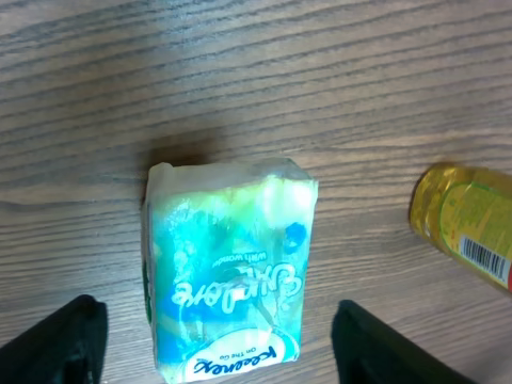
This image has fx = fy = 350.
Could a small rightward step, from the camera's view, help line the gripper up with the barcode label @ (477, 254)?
yes

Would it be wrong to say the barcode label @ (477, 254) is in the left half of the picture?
yes

